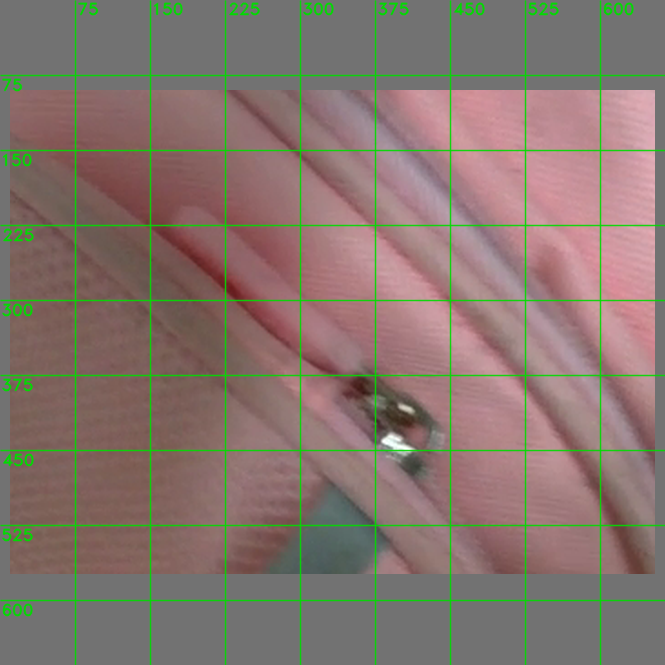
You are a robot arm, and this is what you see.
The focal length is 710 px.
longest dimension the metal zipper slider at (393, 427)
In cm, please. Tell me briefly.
The actual length of the metal zipper slider at (393, 427) is close to 1.3 centimeters.
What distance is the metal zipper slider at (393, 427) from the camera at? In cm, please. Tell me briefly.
Measured from the camera, the metal zipper slider at (393, 427) is 8.6 centimeters away.
